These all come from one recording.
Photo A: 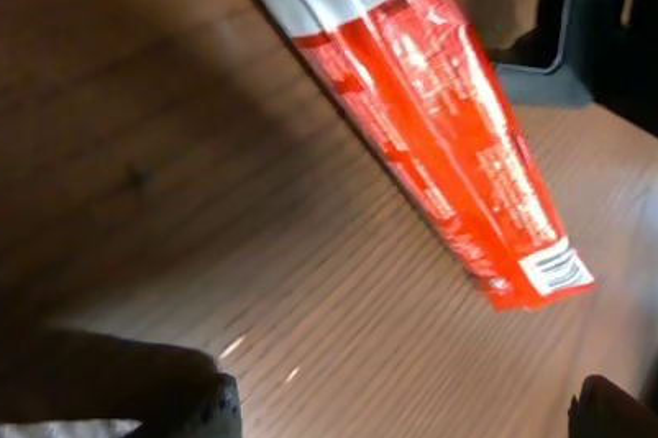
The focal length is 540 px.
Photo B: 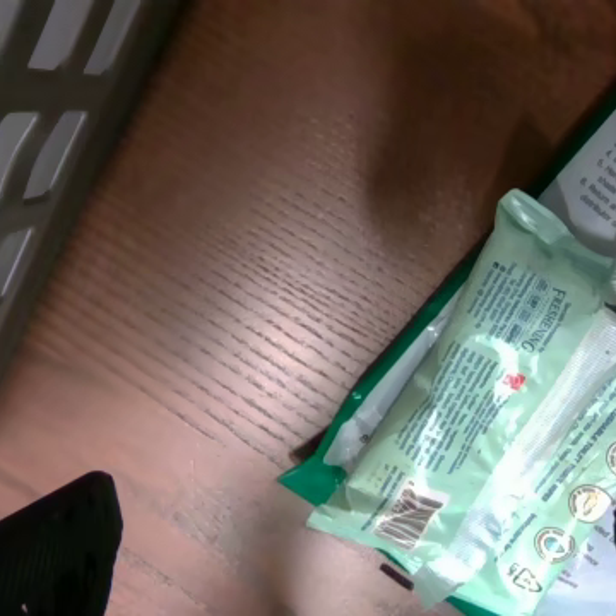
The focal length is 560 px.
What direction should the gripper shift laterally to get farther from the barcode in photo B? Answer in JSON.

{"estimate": "left"}

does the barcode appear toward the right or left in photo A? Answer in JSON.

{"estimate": "right"}

